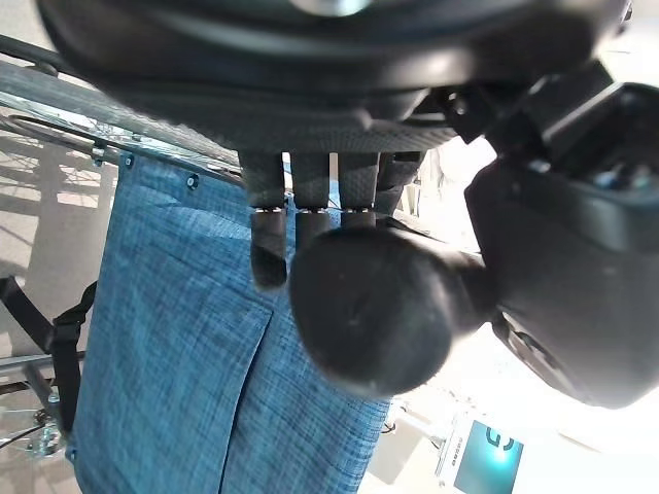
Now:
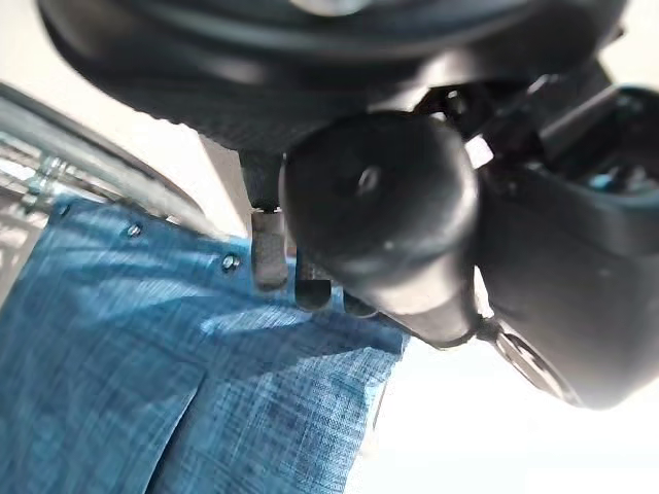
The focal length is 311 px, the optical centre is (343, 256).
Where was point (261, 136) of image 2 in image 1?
on the gripper
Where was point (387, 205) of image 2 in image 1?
moved
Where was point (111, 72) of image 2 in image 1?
on the gripper
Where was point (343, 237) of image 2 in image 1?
moved
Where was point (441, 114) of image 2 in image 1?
on the gripper
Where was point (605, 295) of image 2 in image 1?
on the gripper
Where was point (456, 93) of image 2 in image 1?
on the gripper
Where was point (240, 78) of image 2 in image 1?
on the gripper
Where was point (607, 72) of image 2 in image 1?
on the gripper
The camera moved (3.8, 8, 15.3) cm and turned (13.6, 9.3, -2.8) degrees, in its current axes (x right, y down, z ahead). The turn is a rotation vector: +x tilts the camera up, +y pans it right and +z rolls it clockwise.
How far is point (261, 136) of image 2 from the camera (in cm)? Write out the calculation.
In image 1: it moves with the camera, so can't triangulate
Depth by eye ≈ 6.5 cm
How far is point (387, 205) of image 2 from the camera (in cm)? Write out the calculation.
In image 1: it moved, so can't triangulate
Depth by eye ≈ 5.3 cm
